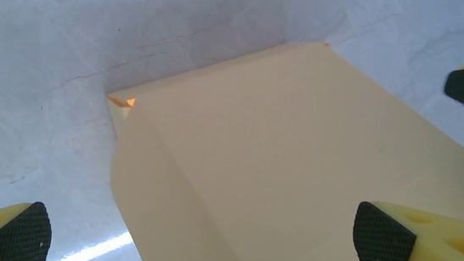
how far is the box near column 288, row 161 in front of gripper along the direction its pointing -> 5.9 cm
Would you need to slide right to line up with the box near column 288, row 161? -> yep
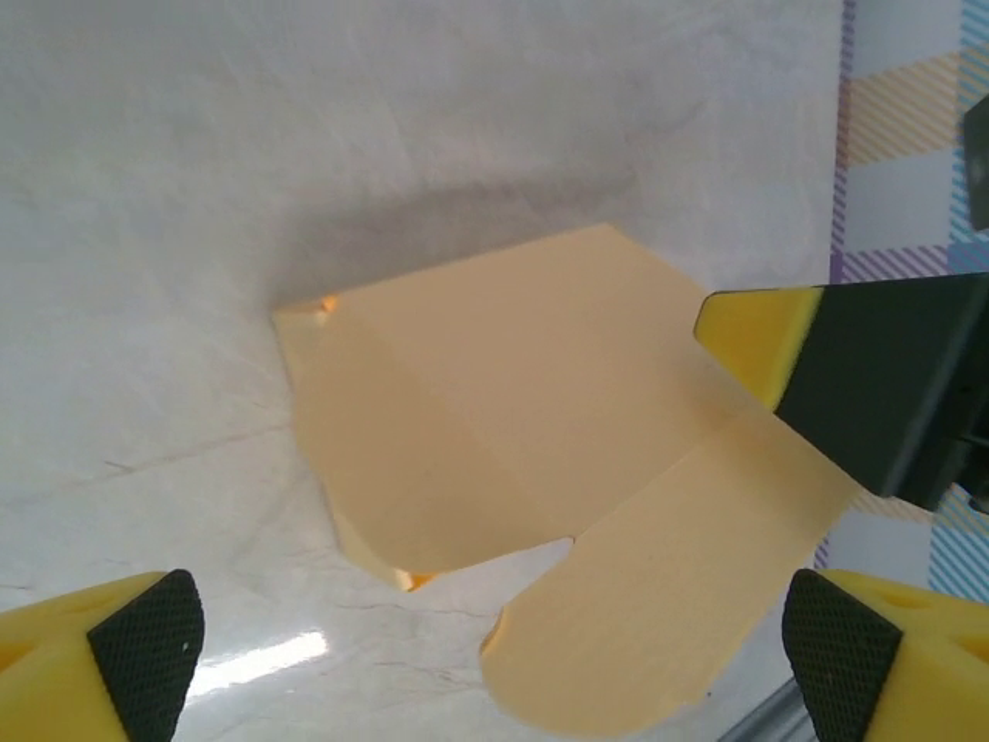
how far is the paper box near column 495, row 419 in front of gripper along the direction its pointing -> 7.5 cm
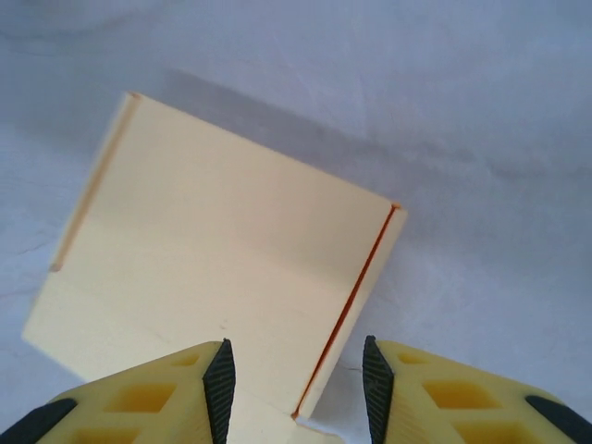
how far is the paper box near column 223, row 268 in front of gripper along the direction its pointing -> 7.4 cm
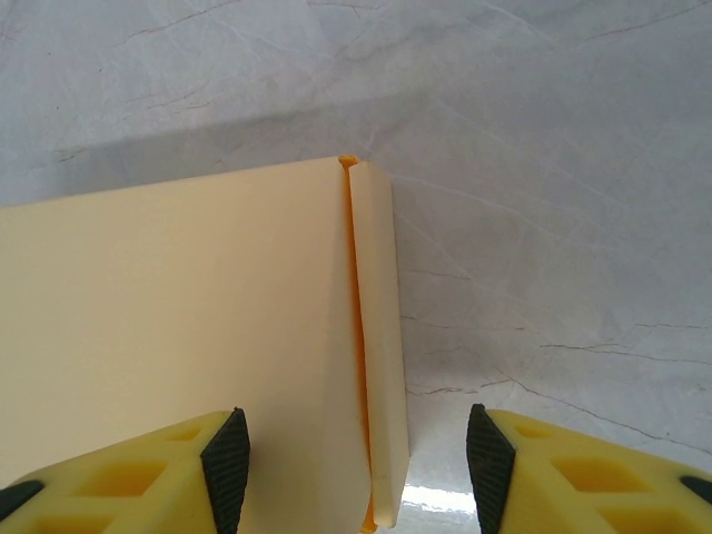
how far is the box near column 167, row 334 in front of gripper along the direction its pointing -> 2.8 cm
